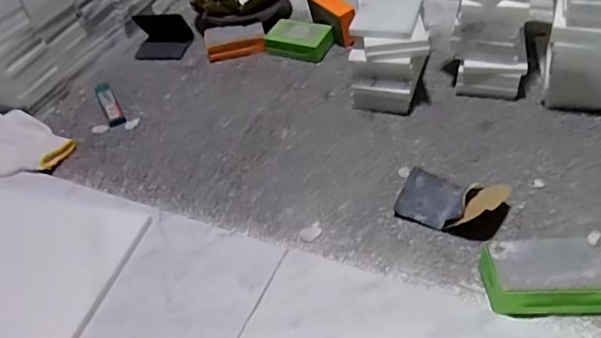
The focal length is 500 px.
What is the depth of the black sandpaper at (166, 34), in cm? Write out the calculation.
Edge pixels: (132, 17), (193, 39)
Actual size ~ 11.0 cm
Size in pixels = sqrt((193 - 132)**2 + (39 - 17)**2) = 65 px
Depth = focal length * actual size / size in pixels = 500 * 11.0 / 65 = 84.6 cm
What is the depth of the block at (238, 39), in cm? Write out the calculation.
Edge pixels: (205, 45), (264, 35)
Actual size ~ 9.9 cm
Size in pixels = sqrt((264 - 205)**2 + (45 - 35)**2) = 60 px
Depth = focal length * actual size / size in pixels = 500 * 9.9 / 60 = 82.5 cm
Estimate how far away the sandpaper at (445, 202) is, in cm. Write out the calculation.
Edge pixels: (406, 179), (507, 199)
Actual size ~ 10.8 cm
Size in pixels = sqrt((507 - 406)**2 + (199 - 179)**2) = 103 px
Depth = focal length * actual size / size in pixels = 500 * 10.8 / 103 = 52.4 cm
